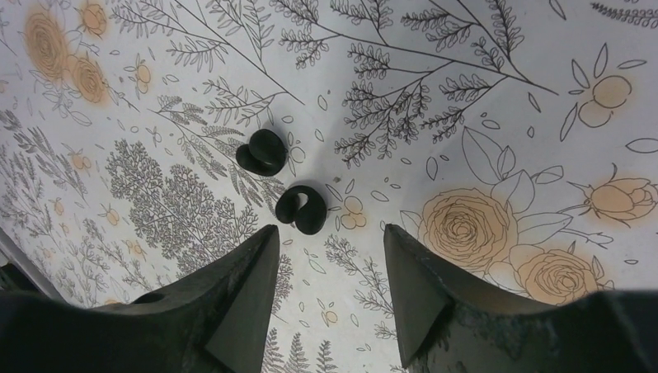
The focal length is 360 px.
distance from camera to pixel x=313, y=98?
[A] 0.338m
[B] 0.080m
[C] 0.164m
[C] 0.164m
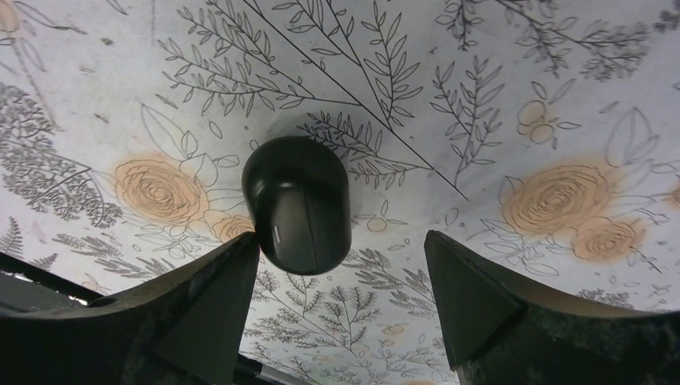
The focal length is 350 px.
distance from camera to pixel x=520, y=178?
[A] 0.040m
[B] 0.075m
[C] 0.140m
[C] 0.140m
